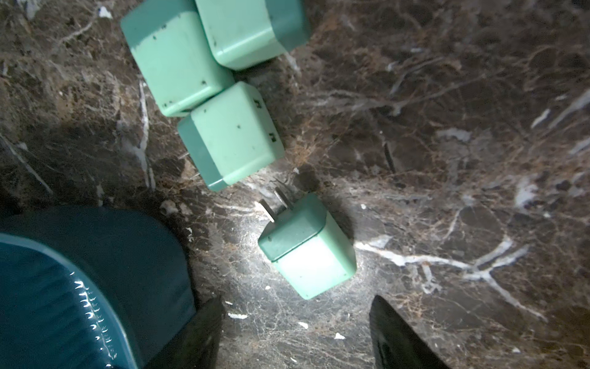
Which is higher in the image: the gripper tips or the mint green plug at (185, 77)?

In the image, the mint green plug at (185, 77) appears higher than the gripper tips.

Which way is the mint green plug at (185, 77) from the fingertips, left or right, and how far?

2.2 inches left or so.

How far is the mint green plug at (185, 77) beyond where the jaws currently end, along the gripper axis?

Around 2.1 inches to go.

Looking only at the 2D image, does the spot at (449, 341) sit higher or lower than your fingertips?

In the 2D image, the spot at (449, 341) appears lower than the fingertips.

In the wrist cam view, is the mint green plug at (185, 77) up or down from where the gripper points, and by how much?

3.4 inches up in the tool frame.

